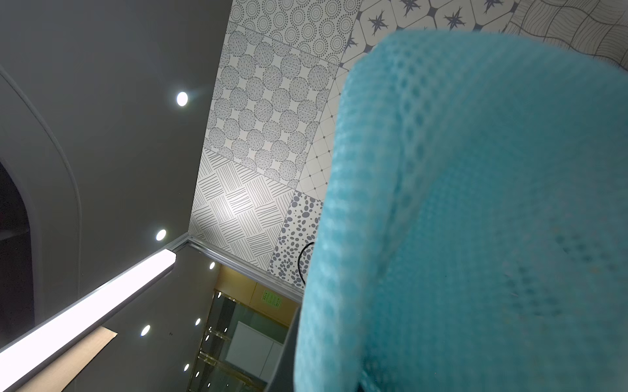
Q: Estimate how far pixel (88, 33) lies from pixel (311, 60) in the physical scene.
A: About 1085 mm
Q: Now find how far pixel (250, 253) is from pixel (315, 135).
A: About 462 mm
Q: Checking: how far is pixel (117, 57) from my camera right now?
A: About 1103 mm
